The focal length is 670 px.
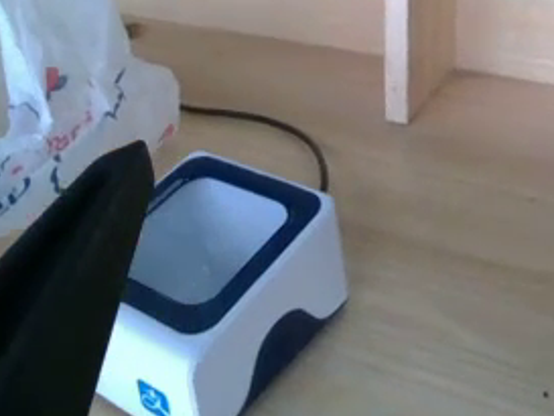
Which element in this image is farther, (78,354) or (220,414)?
(220,414)

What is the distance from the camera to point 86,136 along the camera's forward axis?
14.93 inches

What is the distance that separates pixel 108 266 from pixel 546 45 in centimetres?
45.8

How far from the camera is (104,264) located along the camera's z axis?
10.5 centimetres

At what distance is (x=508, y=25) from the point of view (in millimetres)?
487

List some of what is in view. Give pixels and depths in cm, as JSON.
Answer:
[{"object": "scanner", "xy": [216, 301], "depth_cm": 26.7}]

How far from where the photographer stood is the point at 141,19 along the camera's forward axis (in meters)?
0.70

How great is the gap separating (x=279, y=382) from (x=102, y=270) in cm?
21.4

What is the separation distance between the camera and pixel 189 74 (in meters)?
0.58

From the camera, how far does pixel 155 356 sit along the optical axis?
0.26 m

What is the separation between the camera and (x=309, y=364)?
309 mm

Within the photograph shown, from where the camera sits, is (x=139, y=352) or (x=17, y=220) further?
(x=17, y=220)

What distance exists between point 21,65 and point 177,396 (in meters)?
0.22

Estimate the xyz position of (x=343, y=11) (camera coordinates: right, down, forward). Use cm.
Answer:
(5.7, -16.7, 55.2)

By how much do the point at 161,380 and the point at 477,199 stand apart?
21.6cm

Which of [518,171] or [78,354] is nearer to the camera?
[78,354]

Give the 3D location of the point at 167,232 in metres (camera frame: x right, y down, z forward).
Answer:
(-0.047, 0.011, 0.301)

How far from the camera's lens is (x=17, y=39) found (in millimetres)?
373
